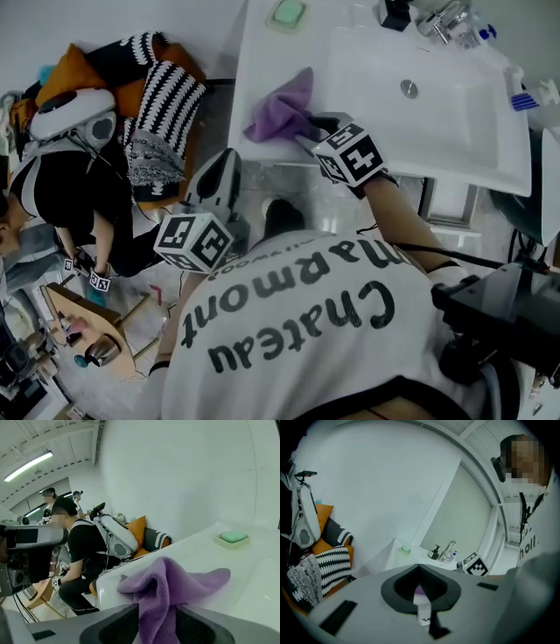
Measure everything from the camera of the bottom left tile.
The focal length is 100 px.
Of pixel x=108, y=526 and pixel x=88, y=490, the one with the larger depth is pixel x=88, y=490.
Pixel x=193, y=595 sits 112 mm from the camera.
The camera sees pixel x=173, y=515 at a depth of 673 mm.
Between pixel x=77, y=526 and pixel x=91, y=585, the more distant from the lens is pixel x=77, y=526.
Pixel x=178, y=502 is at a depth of 598 mm.
